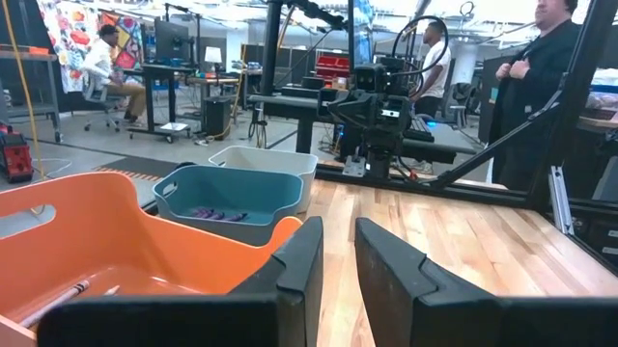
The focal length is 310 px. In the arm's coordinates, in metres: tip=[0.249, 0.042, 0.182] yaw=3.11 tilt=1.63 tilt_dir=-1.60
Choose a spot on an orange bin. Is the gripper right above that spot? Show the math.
Orange bin: at (108, 245)
Where the gripper would land: below the picture
Gap right in the picture: about -0.233 m
Gap up in the picture: about 0.220 m
Picture right, in the arm's axes = (cos(yaw), sin(yaw)) = (cos(3.11), sin(3.11)) = (-1.000, 0.032)
Picture up, in the arm's axes = (-sin(yaw), cos(yaw)) = (-0.032, -1.000)
Move = gap right * picture right + gap up * picture up = -0.233 * (-1.000, 0.032) + 0.220 * (-0.032, -1.000) = (0.226, -0.227) m
Target = tip + move = (0.249, 0.042) + (0.226, -0.227) = (0.475, -0.185) m
Length of the move = sqrt(0.226^2 + (-0.227)^2) = 0.320 m
Lined up (within 0.02 m)? 0.320 >= 0.02, so no
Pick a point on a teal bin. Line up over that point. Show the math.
Teal bin: at (261, 194)
Where the gripper would land: below the picture
Gap right in the picture: about -0.086 m
Gap up in the picture: about 0.407 m
Picture right, in the arm's axes = (cos(yaw), sin(yaw)) = (cos(3.11), sin(3.11)) = (-1.000, 0.032)
Picture up, in the arm's axes = (-sin(yaw), cos(yaw)) = (-0.032, -1.000)
Move = gap right * picture right + gap up * picture up = -0.086 * (-1.000, 0.032) + 0.407 * (-0.032, -1.000) = (0.073, -0.410) m
Target = tip + move = (0.249, 0.042) + (0.073, -0.410) = (0.322, -0.368) m
Length of the move = sqrt(0.073^2 + (-0.410)^2) = 0.416 m
Lined up already (within 0.02 m)? 0.416 >= 0.02, so no
